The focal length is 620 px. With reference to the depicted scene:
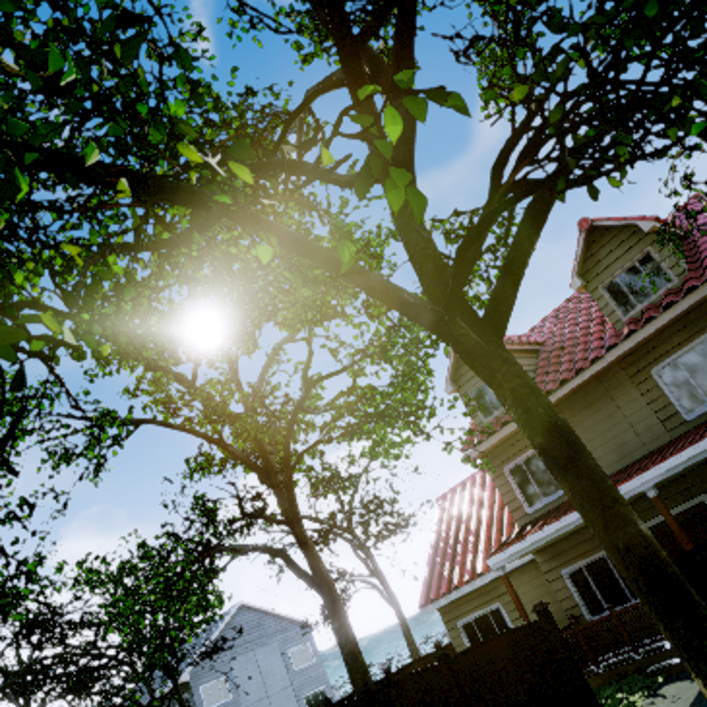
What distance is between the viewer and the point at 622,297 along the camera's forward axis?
50.9ft

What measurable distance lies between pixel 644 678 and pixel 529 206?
10.0m

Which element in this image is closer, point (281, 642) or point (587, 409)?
point (587, 409)

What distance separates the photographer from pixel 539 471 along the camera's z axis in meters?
17.2

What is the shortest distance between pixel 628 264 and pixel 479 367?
32.2 ft

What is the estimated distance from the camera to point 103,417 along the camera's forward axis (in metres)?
15.0

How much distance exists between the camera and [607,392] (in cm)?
1580

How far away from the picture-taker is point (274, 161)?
1010cm

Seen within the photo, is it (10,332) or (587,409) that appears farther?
(587,409)

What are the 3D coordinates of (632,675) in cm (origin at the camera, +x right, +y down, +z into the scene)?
(585, 670, 1351)

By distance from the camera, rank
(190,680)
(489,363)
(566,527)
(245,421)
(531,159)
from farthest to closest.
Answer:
(190,680)
(245,421)
(566,527)
(489,363)
(531,159)

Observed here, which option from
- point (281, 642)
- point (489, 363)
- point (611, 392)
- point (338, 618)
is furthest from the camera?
point (281, 642)

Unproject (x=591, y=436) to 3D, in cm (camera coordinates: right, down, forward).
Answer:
(608, 207, 1612)

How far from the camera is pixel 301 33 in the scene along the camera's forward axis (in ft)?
47.6

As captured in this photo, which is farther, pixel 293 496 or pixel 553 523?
pixel 293 496

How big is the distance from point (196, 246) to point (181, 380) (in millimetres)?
11728

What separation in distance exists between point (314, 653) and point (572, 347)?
121ft

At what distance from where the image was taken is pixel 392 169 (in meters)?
2.37

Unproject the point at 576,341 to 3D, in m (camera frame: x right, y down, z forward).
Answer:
(6.16, -0.39, 17.31)

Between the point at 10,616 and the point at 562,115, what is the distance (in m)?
13.2

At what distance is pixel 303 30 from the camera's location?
1326 centimetres

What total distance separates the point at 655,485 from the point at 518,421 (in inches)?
315

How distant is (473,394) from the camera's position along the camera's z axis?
1874cm
